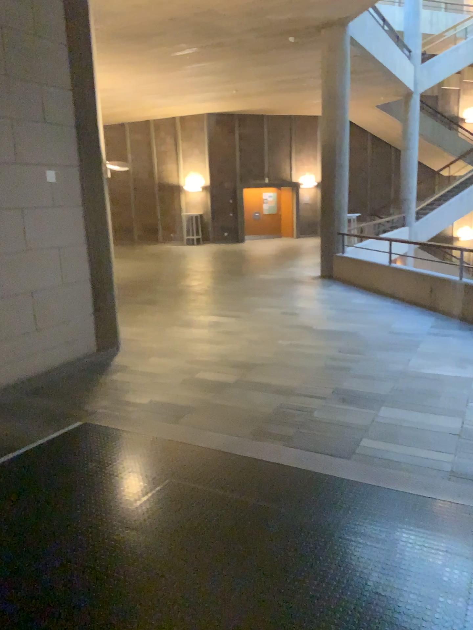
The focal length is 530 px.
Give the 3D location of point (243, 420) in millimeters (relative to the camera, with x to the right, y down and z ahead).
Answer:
(64, 857, 4012)

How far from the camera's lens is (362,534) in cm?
256

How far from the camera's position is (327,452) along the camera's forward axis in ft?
11.4

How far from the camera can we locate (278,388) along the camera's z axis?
4.66m

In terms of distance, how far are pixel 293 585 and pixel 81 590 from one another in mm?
879

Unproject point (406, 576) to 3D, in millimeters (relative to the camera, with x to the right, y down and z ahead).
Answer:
(733, 1149, 2264)

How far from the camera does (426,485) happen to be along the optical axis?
305 cm

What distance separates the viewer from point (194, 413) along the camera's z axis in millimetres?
4160

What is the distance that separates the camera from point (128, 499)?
2887 mm

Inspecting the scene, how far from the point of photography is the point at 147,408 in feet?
14.0

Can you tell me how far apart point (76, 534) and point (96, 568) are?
0.96 ft

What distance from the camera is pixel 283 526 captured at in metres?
2.63

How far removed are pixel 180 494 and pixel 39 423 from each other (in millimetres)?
1659

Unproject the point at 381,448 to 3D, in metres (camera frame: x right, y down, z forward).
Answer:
(0.97, 0.93, 3.51)

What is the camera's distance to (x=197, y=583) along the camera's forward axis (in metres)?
2.23
